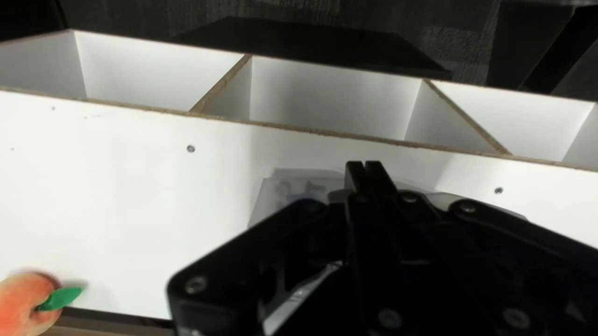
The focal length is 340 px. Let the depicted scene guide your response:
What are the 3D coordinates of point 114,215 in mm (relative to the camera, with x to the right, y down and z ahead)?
(-199, 50, 369)

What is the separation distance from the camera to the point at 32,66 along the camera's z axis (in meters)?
0.491

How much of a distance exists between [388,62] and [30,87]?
566 mm

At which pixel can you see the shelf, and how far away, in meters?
(122,210), 0.365 meters

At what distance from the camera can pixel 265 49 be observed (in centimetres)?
62.3

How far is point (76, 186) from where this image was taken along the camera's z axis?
35.3cm

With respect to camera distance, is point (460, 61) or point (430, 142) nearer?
point (430, 142)

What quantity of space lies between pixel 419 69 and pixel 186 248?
18.38 inches

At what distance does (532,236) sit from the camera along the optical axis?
0.104m

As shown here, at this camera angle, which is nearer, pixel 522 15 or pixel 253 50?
pixel 253 50

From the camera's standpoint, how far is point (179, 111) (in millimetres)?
317

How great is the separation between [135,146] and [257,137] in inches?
4.64

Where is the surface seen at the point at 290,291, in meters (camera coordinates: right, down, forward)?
(-0.003, 0.040, 0.113)

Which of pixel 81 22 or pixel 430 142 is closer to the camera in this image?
pixel 430 142

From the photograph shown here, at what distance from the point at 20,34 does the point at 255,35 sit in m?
0.664

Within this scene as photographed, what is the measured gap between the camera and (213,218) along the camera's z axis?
1.196 feet

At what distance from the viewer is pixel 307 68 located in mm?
578

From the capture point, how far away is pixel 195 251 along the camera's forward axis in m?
0.388
